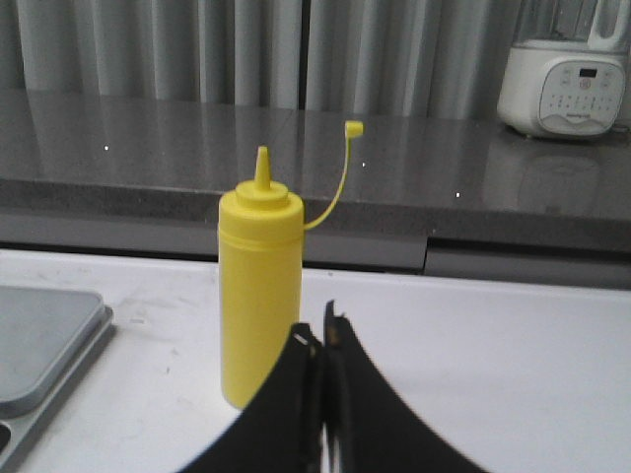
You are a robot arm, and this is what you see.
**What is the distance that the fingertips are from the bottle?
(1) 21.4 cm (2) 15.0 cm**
(1)

